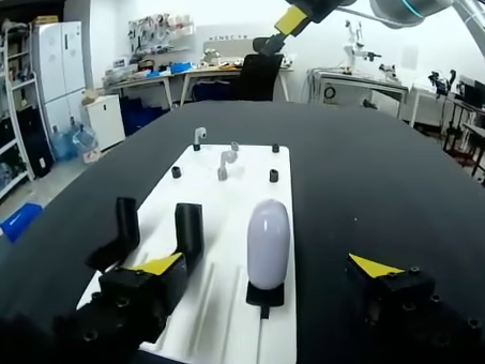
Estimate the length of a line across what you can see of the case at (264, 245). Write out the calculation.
Physical span ~ 2.3 cm
Edges: (246, 245), (289, 245)
Apparent span = 289 - 246 = 43 px
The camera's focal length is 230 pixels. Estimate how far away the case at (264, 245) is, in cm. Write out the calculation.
Depth = focal length * physical span / apparent span = 230 * 2.3 / 43 = 12.3 cm
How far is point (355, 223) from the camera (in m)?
0.212
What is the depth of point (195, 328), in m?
0.112
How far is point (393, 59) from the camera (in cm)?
245.8
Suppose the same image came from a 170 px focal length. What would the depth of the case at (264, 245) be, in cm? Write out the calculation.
Depth = focal length * physical span / apparent span = 170 * 2.3 / 43 = 9.1 cm
